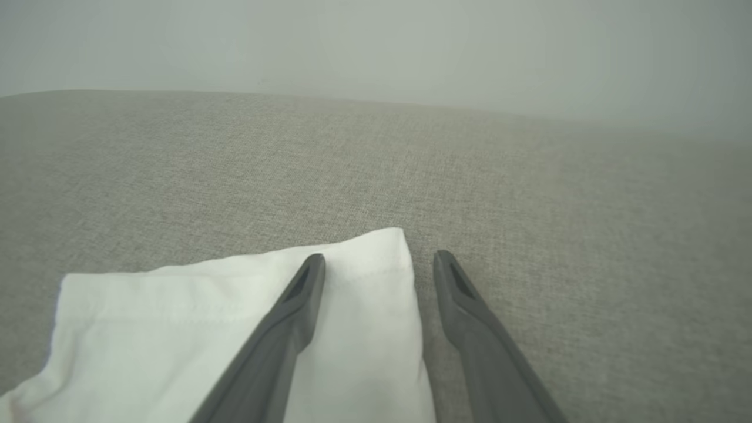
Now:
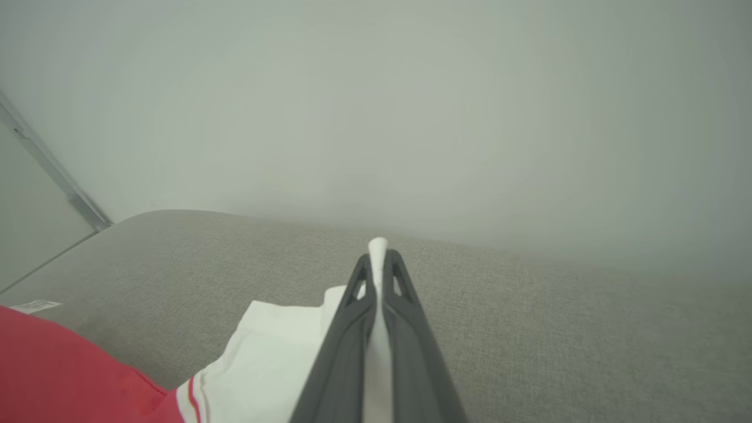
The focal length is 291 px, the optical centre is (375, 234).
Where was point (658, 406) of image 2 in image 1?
out of view
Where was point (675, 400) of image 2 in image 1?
out of view
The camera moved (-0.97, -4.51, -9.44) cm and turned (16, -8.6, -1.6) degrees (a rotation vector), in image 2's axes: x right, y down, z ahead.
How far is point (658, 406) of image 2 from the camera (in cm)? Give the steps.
Same point in image 1: out of view, so can't triangulate
Depth ≈ 14.3 cm
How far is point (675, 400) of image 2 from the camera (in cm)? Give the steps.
Same point in image 1: out of view, so can't triangulate
Depth ≈ 14.2 cm
